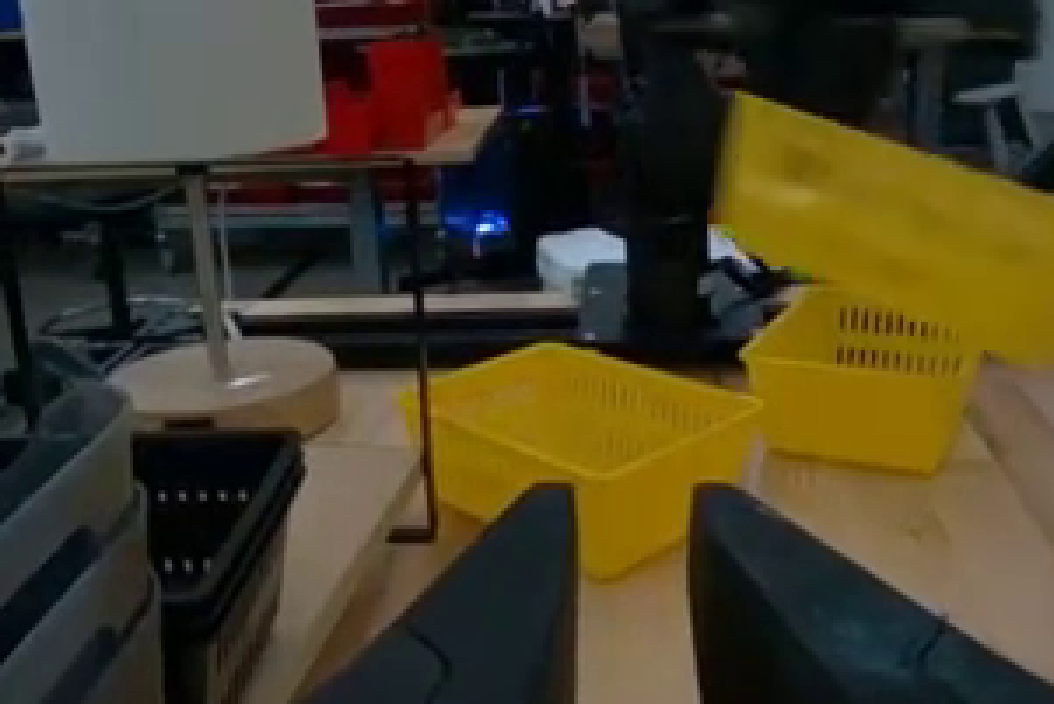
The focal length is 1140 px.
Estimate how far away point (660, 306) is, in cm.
77.1
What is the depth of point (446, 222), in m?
3.27
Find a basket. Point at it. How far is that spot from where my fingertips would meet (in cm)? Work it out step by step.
Where the fingertips would meet: at (653, 544), depth ~ 11.0 cm
Basket: at (863, 373), depth ~ 59.4 cm
Ahead = object depth - fingertip depth = 59.4 - 11.0 = 48.4 cm
Right of the fingertips ~ 15.5 cm
Down from the fingertips ~ -0.5 cm
Straight-line distance = sqrt(ahead**2 + right**2 + down**2) = sqrt(48.4**2 + 15.5**2 + (-0.5)**2) = 50.8 cm
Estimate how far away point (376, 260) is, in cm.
299.8
